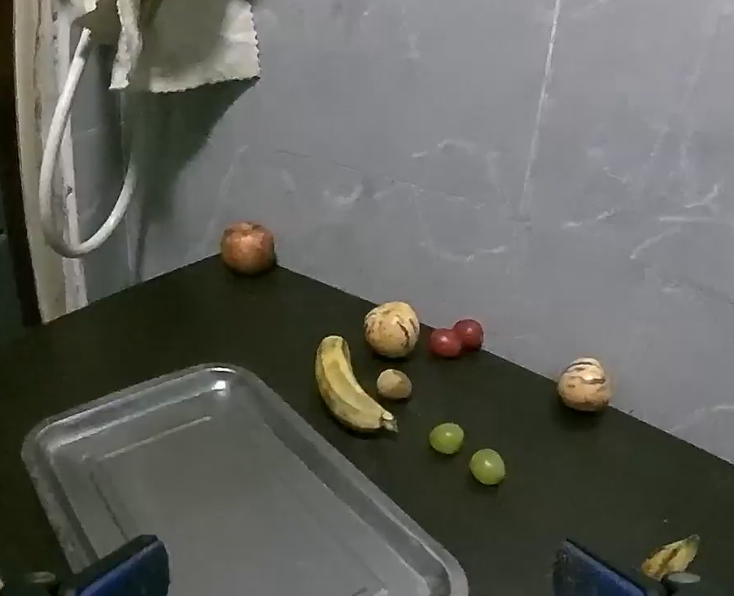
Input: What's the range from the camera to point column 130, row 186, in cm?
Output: 80.8
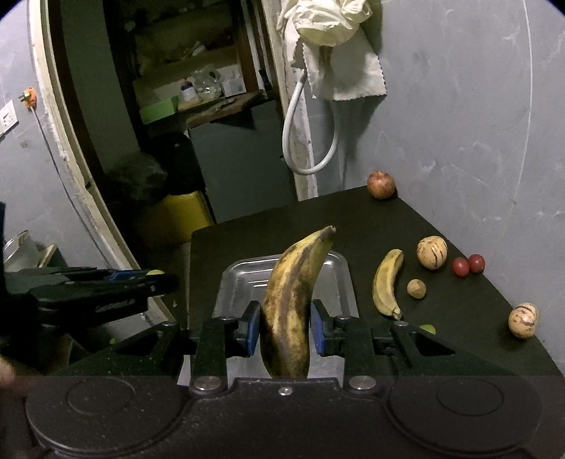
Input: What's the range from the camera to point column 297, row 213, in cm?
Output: 58.0
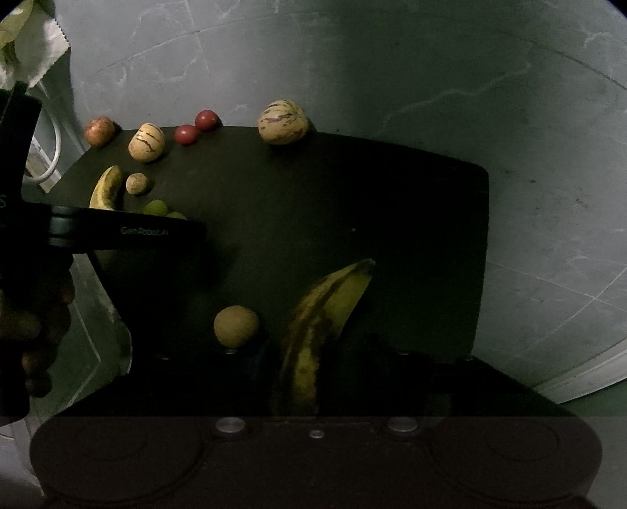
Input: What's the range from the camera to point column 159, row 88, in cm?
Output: 33.2
